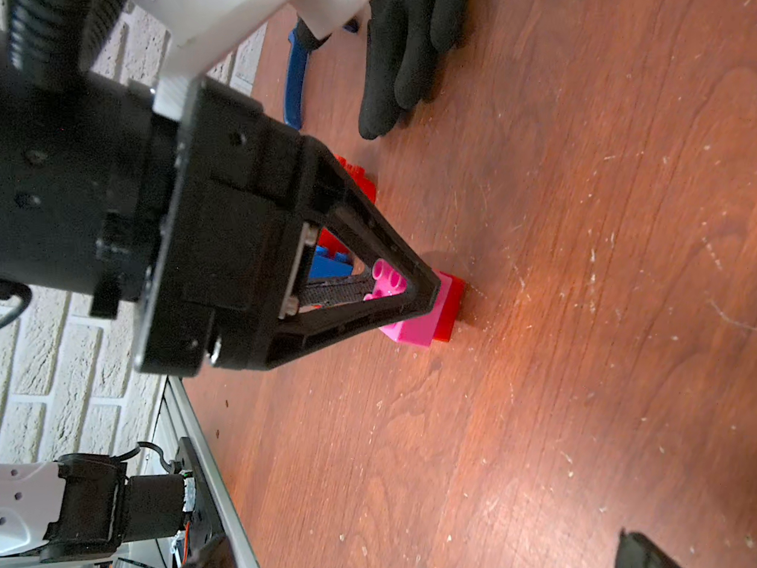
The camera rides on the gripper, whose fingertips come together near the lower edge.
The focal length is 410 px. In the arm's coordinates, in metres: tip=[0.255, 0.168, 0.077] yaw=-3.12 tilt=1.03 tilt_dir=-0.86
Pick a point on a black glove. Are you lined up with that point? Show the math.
Black glove: pixel (419, 0)
Going straight down, the gripper lands at: (579, 522)
Error right in the picture ~ -0.066 m
Error up in the picture ~ 0.262 m
Picture right, in the arm's axes = (cos(yaw), sin(yaw)) = (cos(-3.12), sin(-3.12)) = (-1.000, -0.022)
Picture up, in the arm's axes = (-sin(yaw), cos(yaw)) = (0.022, -1.000)
Move = error right * picture right + error up * picture up = -0.066 * (-1.000, -0.022) + 0.262 * (0.022, -1.000) = (0.072, -0.261) m
Target = tip + move = (0.255, 0.168) + (0.072, -0.261) = (0.327, -0.093) m
Length of the move = sqrt(0.072**2 + (-0.261)**2) = 0.271 m
Lined up (within 0.02 m)? 0.271 >= 0.02, so no
